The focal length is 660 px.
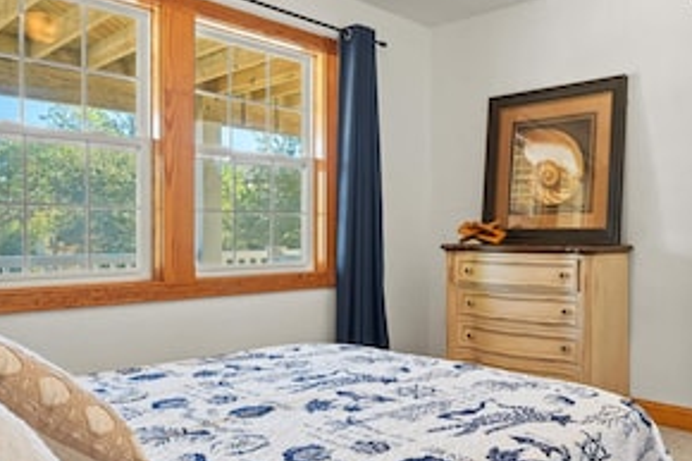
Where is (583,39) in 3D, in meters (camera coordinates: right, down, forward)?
(1.48, -1.18, 3.92)

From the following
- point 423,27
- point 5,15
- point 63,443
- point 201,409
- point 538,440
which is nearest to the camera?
point 63,443

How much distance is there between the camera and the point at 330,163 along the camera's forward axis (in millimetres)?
4291

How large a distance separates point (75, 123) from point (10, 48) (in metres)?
0.39

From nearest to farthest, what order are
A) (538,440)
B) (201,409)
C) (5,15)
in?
(538,440) < (201,409) < (5,15)

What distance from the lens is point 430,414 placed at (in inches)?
66.4

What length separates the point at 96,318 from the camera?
132 inches

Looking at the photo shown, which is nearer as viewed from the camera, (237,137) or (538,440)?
(538,440)

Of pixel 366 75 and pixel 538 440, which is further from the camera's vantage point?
pixel 366 75

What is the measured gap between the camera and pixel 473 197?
14.8 ft

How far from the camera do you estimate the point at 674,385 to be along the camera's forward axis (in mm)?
3403

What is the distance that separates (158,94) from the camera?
11.8 feet

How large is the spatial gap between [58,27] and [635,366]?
3436 mm

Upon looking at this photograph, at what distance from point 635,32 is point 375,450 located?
318cm

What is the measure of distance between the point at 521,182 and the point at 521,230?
0.31 meters

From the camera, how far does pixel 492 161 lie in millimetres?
4300

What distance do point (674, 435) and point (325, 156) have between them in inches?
104

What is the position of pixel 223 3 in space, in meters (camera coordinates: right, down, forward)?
(-0.62, -1.23, 3.82)

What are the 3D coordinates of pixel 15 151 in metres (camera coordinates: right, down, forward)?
(-1.41, -0.34, 3.29)

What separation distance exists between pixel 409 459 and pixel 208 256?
2633 millimetres

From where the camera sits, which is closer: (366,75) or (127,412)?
(127,412)

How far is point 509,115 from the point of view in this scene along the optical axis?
426 cm

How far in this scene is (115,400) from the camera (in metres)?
1.98
